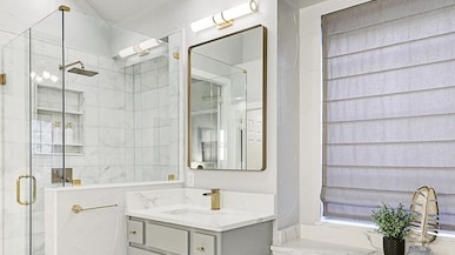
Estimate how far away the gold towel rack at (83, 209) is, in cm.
224.2
